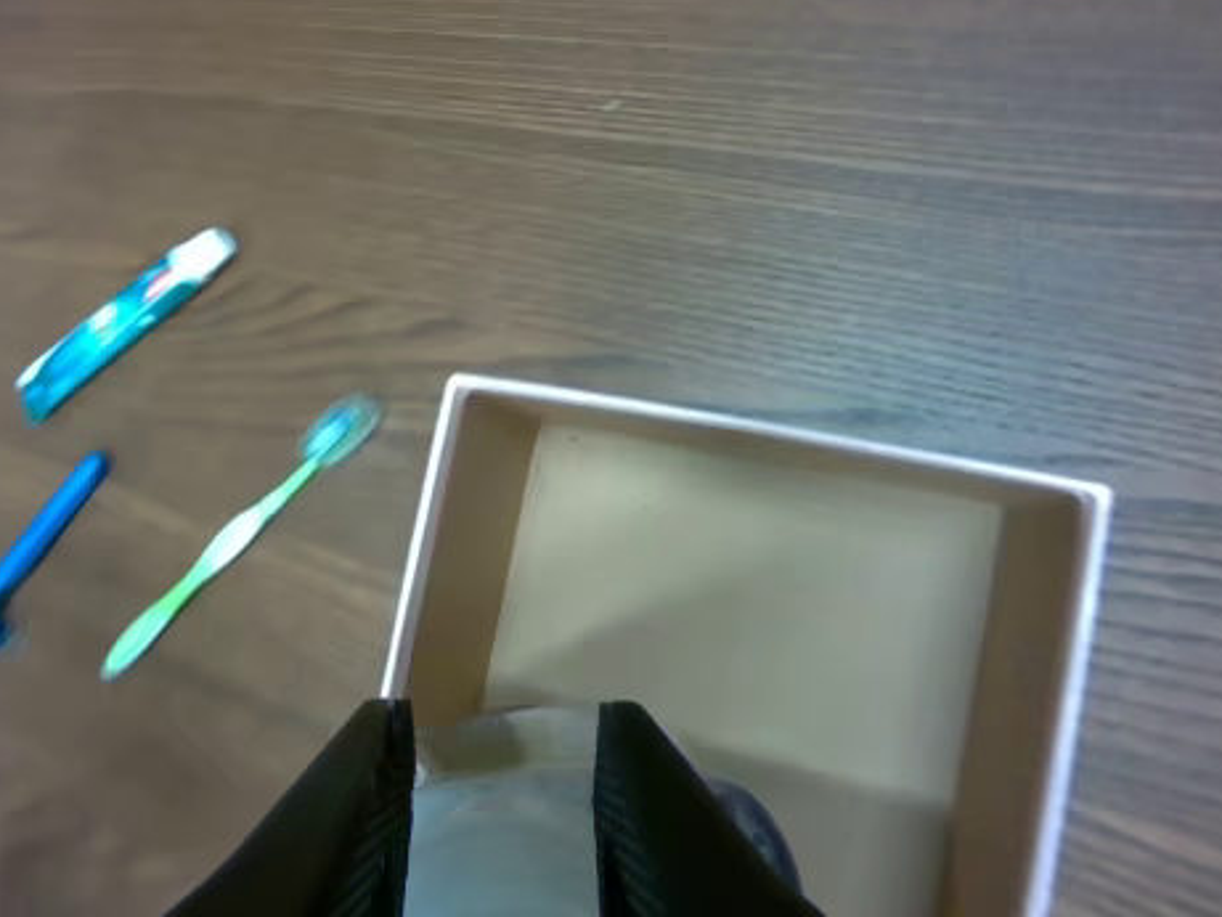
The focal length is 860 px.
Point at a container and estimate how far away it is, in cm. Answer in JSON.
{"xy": [812, 587], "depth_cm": 33.1}
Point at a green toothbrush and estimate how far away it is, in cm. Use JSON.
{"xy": [348, 422], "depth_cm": 38.8}
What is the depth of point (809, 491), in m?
0.336
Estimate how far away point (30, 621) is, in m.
0.448
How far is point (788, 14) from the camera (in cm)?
35.9
